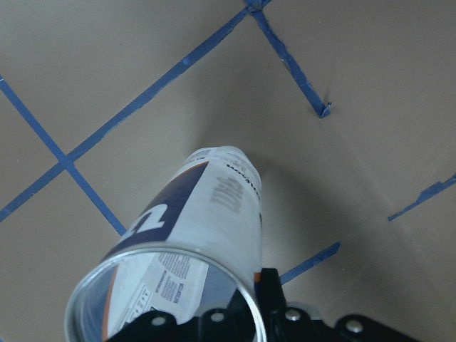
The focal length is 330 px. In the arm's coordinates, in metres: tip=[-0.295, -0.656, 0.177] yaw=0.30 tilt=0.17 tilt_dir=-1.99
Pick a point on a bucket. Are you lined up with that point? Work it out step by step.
Bucket: at (195, 220)
Going straight down, the gripper lands at: (262, 187)
Gap right in the picture ~ -0.027 m
Gap up in the picture ~ 0.037 m (measured in the arm's xy plane; from this camera angle, the point appears below the landing spot)
Picture right, in the arm's axes = (cos(yaw), sin(yaw)) = (cos(0.30), sin(0.30)) = (0.955, 0.296)
Picture up, in the arm's axes = (-sin(yaw), cos(yaw)) = (-0.296, 0.955)
Move = gap right * picture right + gap up * picture up = -0.027 * (0.955, 0.296) + 0.037 * (-0.296, 0.955) = (-0.037, 0.027) m
New position = tip + move = (-0.295, -0.656) + (-0.037, 0.027) = (-0.332, -0.629) m
Length of the move = sqrt((-0.037)**2 + 0.027**2) = 0.046 m
Lined up (within 0.02 m)? 0.046 >= 0.02, so no
